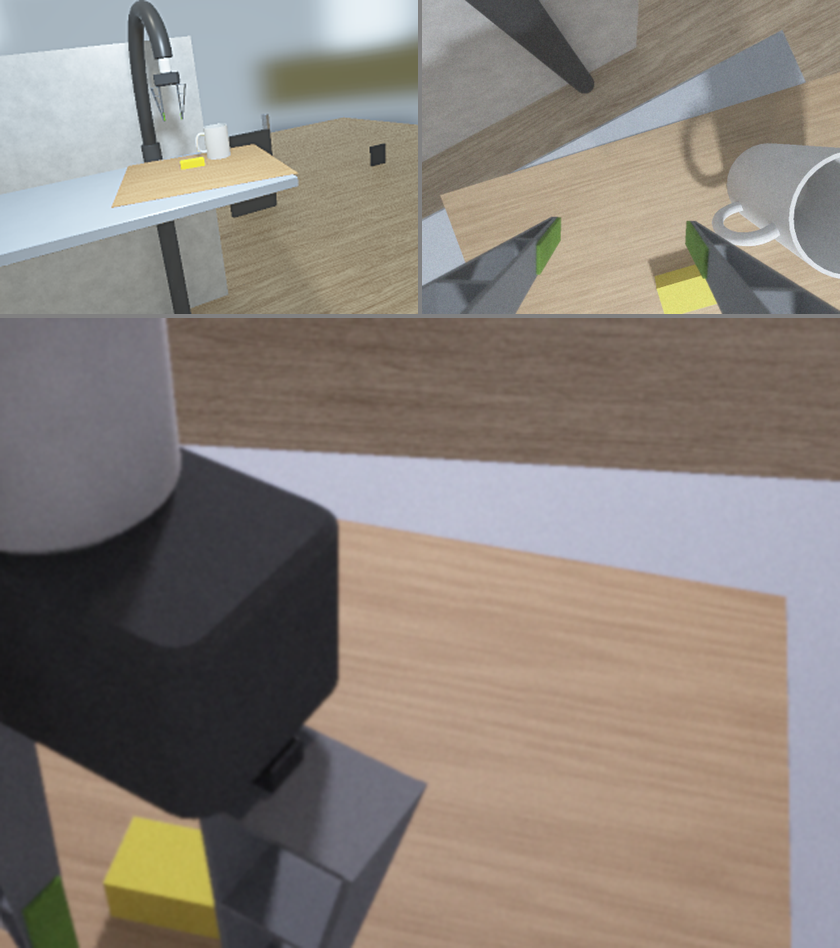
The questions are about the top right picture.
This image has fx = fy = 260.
From the viewpoint of this photo, pixel x=590, y=296 is 0.293 meters away.
A string stretched from the block located at x=683, y=290 to the mug located at x=775, y=194 would measure 0.143 meters.
In camera coordinates, pixel x=570, y=248 has a depth of 0.289 meters.
As far as I can tell, the block located at x=683, y=290 is 0.268 meters from the camera.
Of the mug located at x=775, y=194 and pixel x=802, y=142, the one nearer the lens is the mug located at x=775, y=194.
Measured point to point, pixel x=603, y=139 and pixel x=570, y=248 are 0.124 meters apart.
In this image, the depth of pixel x=799, y=208 is roughly 0.278 meters.
